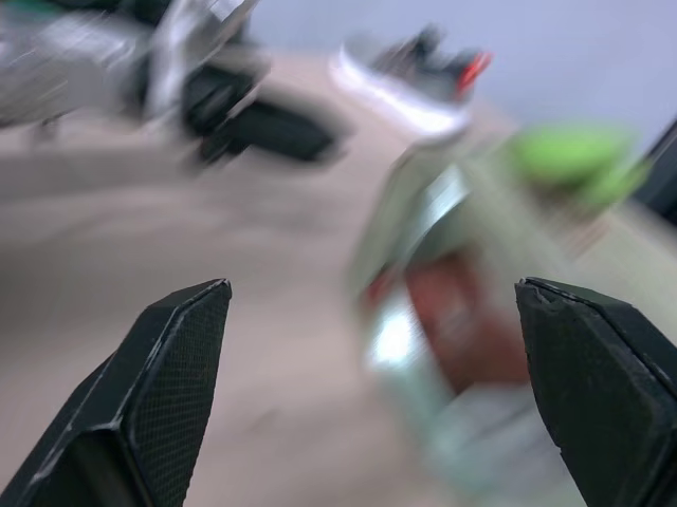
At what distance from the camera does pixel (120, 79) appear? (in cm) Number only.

25

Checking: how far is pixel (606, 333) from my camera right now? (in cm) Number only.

7

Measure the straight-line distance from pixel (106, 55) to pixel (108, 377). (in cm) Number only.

24

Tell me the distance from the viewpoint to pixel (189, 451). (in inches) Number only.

3

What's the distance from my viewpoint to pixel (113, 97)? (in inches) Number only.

10

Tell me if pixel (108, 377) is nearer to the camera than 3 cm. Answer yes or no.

no

